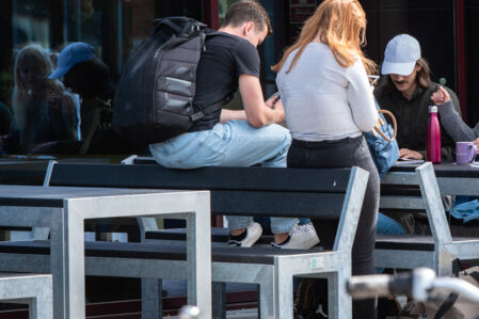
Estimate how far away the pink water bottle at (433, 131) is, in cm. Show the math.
Endpoints: (434, 105), (433, 163)
Physical span ~ 28.8 cm
Span in pixels = sqrt((434 - 433)**2 + (163 - 105)**2) = 58 px
Focal length ~ 2510 px
Distance from the camera = focal length * physical span / span in pixels = 2510 * 28.8 / 58 = 1246.3 cm
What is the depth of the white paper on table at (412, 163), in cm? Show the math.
Endpoints: (396, 161), (425, 162)
Physical span ~ 14.5 cm
Span in pixels = sqrt((425 - 396)**2 + (162 - 161)**2) = 29 px
Distance from the camera = focal length * physical span / span in pixels = 2510 * 14.5 / 29 = 1255.0 cm
